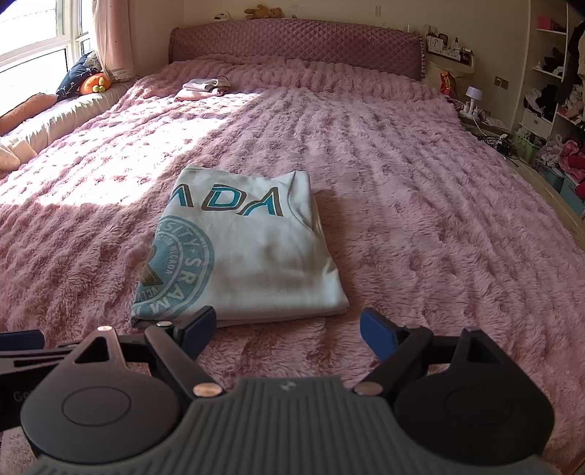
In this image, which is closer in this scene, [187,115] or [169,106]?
[187,115]

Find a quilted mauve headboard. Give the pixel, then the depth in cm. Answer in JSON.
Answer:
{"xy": [296, 44], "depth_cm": 162.8}

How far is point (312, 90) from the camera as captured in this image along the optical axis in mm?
1421

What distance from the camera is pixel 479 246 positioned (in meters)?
0.396

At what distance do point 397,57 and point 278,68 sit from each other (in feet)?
2.990

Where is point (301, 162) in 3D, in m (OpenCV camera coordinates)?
(0.029, -0.188, 0.603)

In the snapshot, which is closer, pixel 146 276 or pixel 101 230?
pixel 146 276

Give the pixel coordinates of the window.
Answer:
(33, 40)

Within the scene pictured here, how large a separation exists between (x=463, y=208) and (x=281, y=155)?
0.427 meters

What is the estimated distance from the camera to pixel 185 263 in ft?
1.025

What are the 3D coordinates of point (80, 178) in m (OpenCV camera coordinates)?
(-0.539, -0.172, 0.543)

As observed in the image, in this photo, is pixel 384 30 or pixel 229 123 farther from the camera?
pixel 384 30

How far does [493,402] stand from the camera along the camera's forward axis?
0.042 meters

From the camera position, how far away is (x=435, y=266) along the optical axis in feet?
1.170

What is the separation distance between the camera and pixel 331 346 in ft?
0.906

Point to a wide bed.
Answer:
(420,190)

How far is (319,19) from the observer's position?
1664mm

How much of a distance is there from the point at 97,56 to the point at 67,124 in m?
0.662

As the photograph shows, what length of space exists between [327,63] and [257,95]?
78.7 centimetres

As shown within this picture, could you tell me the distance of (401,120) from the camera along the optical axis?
1.005 metres
